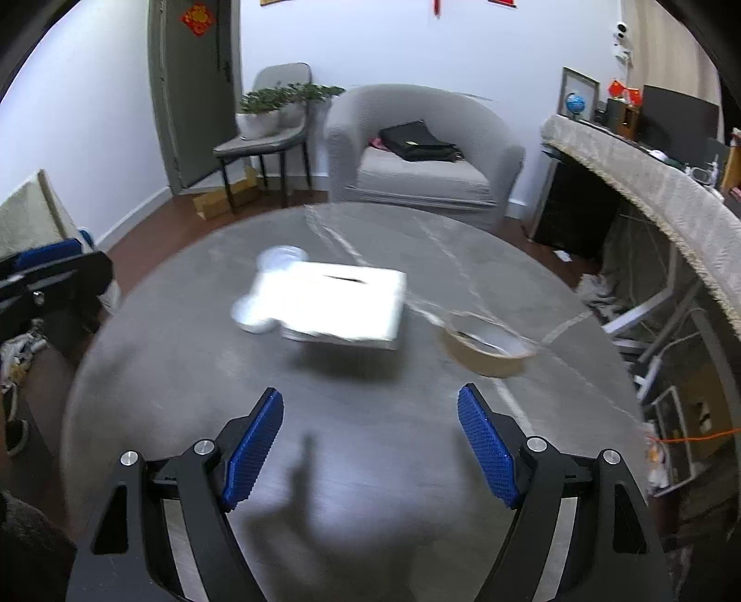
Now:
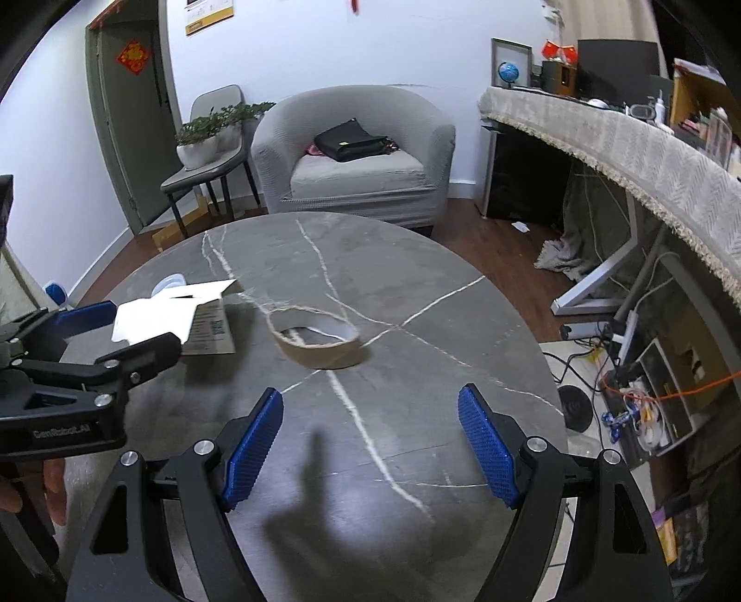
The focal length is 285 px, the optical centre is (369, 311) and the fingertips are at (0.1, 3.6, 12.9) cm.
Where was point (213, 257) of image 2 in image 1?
[329, 237]
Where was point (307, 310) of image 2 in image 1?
[481, 319]
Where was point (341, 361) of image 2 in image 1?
[510, 371]
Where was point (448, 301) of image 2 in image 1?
[571, 328]
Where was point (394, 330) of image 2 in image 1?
[541, 349]
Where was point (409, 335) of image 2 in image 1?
[552, 355]
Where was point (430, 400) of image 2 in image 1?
[571, 412]
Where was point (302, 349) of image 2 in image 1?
[485, 356]
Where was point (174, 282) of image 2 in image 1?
[289, 255]
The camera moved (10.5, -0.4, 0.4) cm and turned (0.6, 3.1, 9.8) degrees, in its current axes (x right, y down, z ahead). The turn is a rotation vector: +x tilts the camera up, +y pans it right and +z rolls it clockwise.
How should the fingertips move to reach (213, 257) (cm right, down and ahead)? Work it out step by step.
Same point in image 1: (329, 237)
Lens distortion: too large to triangulate
Estimated depth: about 27.6 cm
Right of the camera: about -17.2 cm
Down from the camera: about -6.0 cm
From the fingertips = (right, down, depth) - fingertips = (-17.2, -6.0, 27.6) - (0.1, 3.6, 12.9) = (-17.3, -9.6, 14.7) cm
If I closed now, would that point be between the fingertips? no
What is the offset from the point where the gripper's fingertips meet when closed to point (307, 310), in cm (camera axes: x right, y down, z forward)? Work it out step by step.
Same point in image 1: (481, 319)
Lens distortion: small
Without the rotation = (481, 319) rotated by (-0.6, -3.1, -9.8) degrees = (464, 304)
Shift in x = 464 - 307 = 157 px
Pixels from centre = 464 - 369 = 95 px
Depth = (focal length * move right - pixels from centre * move ahead) / shift = (285 * 10.5 - 95 * 0.4) / 157 = (2992.5 - 38) / 157 = 2954.5 / 157 = 18.8 cm
Right of the camera = (x - centre x) * depth / focal length = (307 - 369) * 18.8 / 285 = -4.1 cm
Down from the camera = (y - centre y) * depth / focal length = (310 - 311) * 18.8 / 285 = -0.1 cm
From the fingertips = (right, down, depth) - fingertips = (-4.1, -0.1, 18.8) - (0.1, 3.6, 12.9) = (-4.2, -3.7, 5.9) cm
If I closed now, would that point be between the fingertips? no
